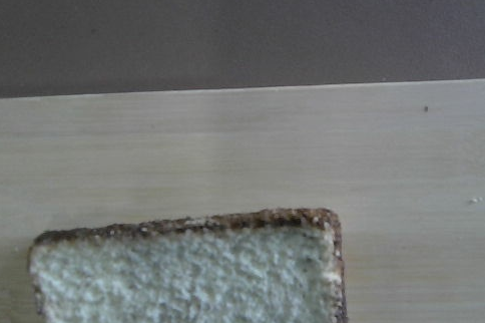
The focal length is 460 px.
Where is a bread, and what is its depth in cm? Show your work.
Position in the image: (182, 303)
Edge pixels: (38, 309), (344, 298)
Apparent span = √((344 − 38)² + (309 − 298)²) = 306 px
True span ≈ 10.9 cm
Distance from the camera = focal length × true span ÷ apparent span = 460 × 10.9 ÷ 306 = 16.4 cm
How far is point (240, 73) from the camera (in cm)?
18.6
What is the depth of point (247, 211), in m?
0.172
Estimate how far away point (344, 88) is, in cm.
17.2
